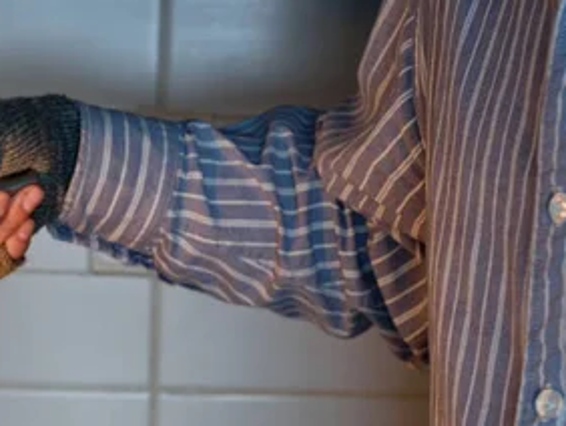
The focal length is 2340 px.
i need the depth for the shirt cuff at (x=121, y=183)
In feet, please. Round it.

6

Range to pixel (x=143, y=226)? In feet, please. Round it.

6

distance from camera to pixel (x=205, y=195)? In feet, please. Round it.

6

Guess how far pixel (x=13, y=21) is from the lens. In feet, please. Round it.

6

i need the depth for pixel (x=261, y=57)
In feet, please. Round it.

7

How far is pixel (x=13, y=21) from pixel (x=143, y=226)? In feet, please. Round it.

1

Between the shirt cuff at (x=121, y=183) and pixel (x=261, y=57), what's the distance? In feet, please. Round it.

1

